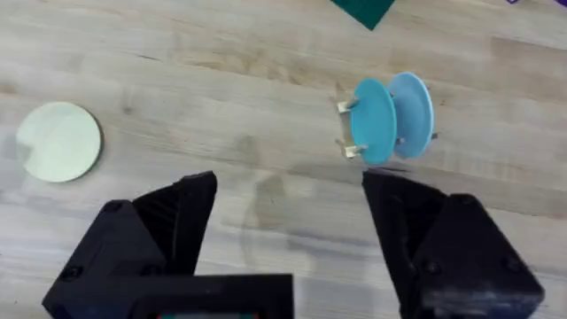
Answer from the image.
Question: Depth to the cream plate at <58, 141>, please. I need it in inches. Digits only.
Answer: 18.4

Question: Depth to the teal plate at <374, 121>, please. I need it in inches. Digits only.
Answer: 16.8

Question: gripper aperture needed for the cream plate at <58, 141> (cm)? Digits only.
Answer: 11.0

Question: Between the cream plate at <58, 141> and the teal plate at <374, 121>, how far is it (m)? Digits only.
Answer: 0.447

